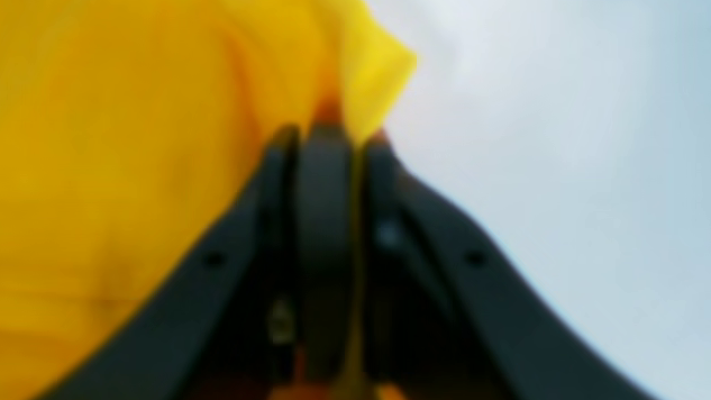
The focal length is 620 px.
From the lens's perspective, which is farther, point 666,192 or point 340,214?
point 666,192

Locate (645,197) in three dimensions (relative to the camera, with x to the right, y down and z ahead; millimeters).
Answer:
(61, -1, 131)

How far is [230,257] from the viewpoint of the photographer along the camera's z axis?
0.271 ft

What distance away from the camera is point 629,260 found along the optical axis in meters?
0.132

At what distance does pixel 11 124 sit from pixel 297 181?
3.18 inches

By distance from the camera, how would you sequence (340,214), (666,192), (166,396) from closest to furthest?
(166,396), (340,214), (666,192)

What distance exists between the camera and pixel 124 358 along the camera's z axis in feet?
0.218

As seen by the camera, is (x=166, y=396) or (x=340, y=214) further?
(x=340, y=214)

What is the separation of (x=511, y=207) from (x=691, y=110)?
41 millimetres

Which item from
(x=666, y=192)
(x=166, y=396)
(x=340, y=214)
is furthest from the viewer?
(x=666, y=192)

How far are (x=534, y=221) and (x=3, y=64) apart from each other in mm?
126

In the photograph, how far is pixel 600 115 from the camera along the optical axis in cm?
13.2

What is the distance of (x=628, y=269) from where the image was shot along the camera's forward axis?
0.432 ft

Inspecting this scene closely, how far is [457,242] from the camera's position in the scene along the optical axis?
0.280 ft

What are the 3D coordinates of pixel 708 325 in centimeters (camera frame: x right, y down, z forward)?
(7.3, 2.6, 12.8)

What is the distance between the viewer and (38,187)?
0.136 m

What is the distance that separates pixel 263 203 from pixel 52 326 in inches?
2.89

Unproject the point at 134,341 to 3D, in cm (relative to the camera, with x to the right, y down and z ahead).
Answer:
(-2.5, 1.6, 6.9)

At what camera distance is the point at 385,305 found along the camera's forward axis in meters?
0.093

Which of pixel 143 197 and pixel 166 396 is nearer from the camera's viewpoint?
pixel 166 396

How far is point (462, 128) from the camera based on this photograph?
0.454 ft

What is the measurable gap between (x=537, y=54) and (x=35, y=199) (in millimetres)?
115
